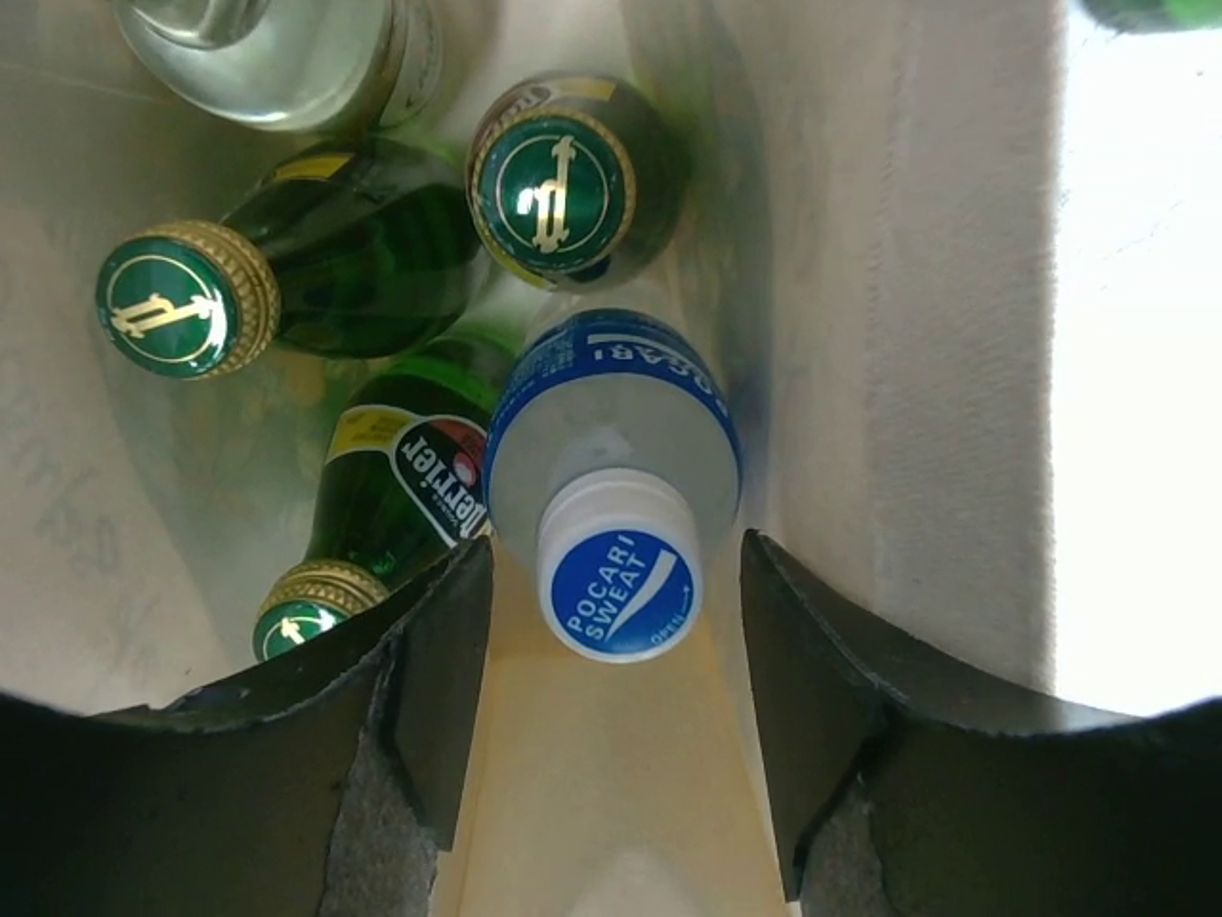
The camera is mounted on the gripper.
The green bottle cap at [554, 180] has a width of 3 centimetres.
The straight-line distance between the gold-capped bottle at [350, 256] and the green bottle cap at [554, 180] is 8 centimetres.
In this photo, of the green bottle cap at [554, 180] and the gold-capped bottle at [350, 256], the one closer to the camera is the green bottle cap.
